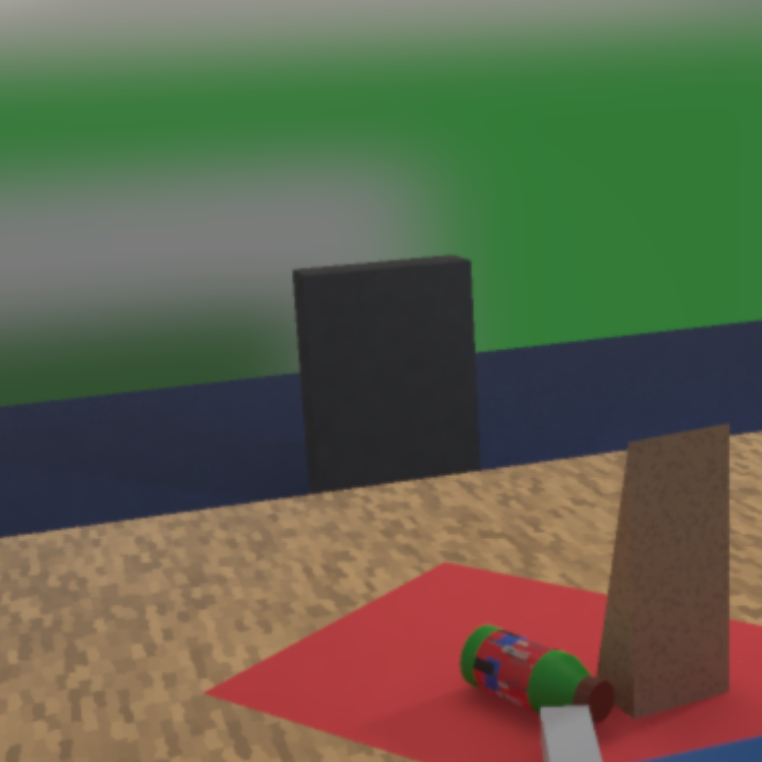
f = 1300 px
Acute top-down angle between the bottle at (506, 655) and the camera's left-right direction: 50 deg
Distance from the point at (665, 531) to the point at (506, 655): 0.15 metres
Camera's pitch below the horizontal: 12 deg
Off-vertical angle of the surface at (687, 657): 0 deg
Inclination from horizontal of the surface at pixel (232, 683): 0 deg
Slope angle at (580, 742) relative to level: 0 deg
